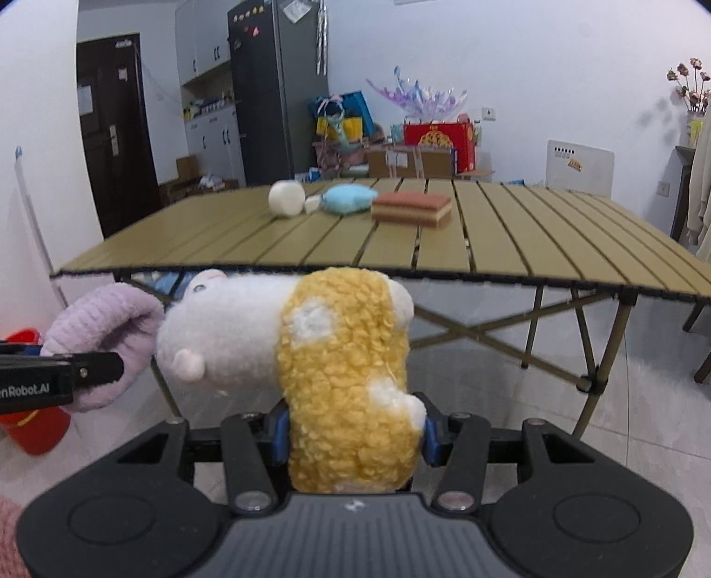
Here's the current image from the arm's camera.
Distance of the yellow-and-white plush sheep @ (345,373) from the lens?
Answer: 10.4 cm
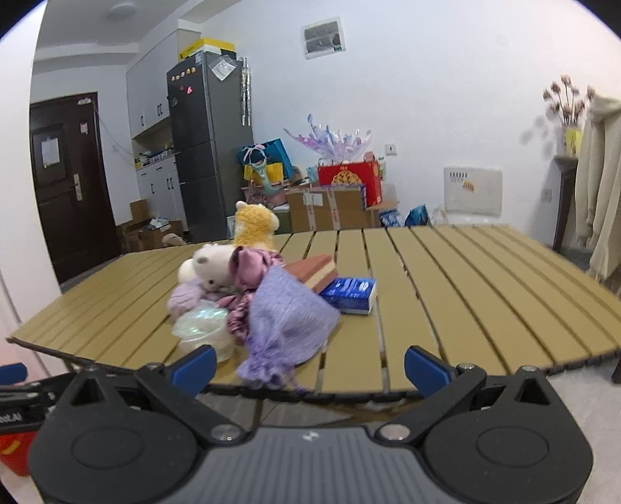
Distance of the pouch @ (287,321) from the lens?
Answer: 26.5 cm
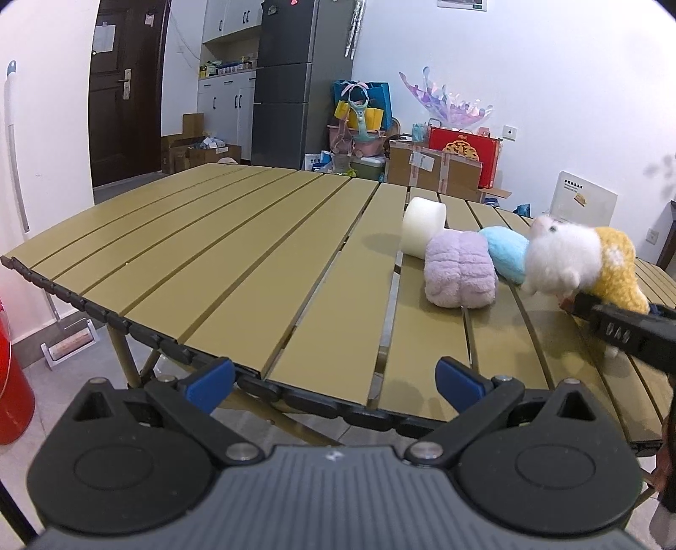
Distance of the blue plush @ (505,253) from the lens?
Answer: 28.6 cm
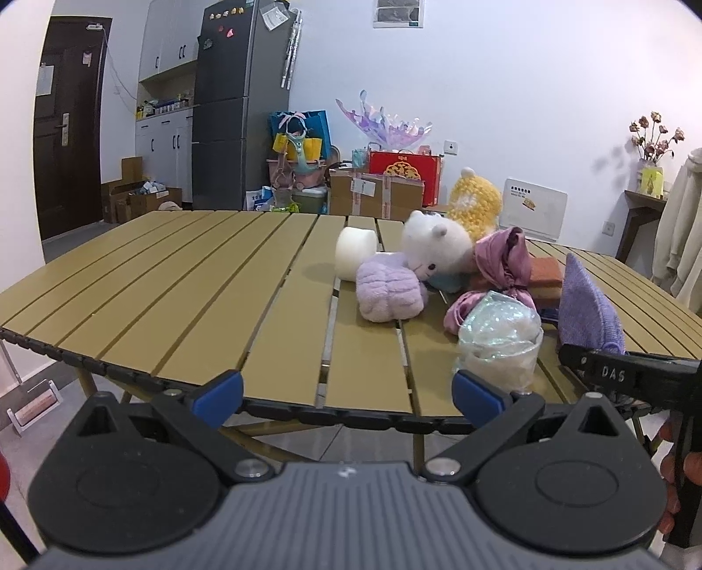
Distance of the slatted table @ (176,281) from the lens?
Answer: 34.2 cm
